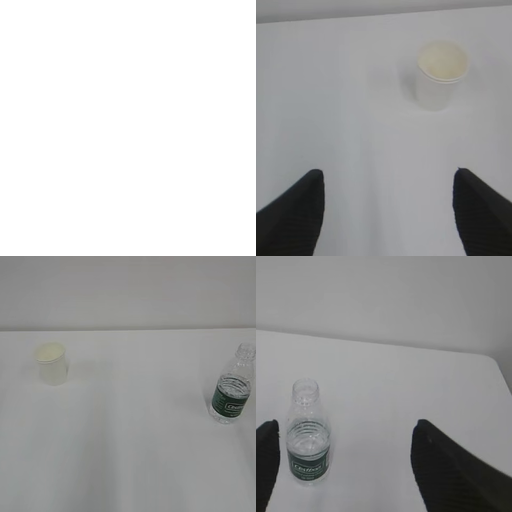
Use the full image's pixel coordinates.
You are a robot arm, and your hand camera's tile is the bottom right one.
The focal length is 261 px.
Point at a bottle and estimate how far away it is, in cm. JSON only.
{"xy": [307, 435], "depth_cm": 31.3}
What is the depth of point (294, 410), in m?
0.304
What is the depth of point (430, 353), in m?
0.625
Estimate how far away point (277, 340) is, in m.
0.631
